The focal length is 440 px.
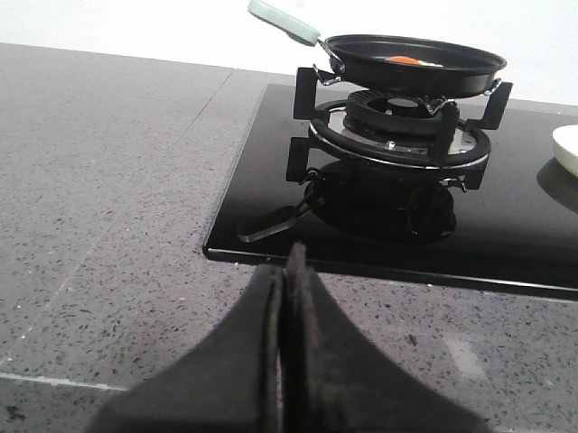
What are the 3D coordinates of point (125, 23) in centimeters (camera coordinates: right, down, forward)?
(-24.9, -26.4, 67.9)

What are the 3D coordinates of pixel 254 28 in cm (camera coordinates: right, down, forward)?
(-5.4, -25.6, 67.7)

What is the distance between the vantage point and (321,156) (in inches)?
15.37

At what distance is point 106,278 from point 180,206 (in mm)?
83

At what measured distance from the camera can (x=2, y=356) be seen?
17.6 centimetres

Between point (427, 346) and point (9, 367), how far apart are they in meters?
0.174

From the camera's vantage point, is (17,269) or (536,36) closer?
(17,269)

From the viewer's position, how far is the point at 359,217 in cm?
29.6

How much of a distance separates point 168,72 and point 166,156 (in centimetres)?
30.8

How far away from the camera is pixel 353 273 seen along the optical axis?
0.248 m

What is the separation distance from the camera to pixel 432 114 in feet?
1.221

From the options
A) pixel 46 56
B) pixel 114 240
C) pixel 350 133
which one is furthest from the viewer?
pixel 46 56

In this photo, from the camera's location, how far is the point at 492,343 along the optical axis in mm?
209

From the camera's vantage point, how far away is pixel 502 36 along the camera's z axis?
669 mm

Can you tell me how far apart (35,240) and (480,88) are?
344 mm

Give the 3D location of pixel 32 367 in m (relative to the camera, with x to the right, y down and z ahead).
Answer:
(-0.100, 0.067, 0.173)

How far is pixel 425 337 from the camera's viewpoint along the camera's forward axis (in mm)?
207

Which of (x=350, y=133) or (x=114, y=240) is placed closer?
(x=114, y=240)

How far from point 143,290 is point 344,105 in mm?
347

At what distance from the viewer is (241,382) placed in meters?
0.063

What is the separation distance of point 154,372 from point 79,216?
0.136 m

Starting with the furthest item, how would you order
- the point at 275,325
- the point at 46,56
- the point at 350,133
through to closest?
the point at 46,56, the point at 350,133, the point at 275,325

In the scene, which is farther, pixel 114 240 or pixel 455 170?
pixel 455 170
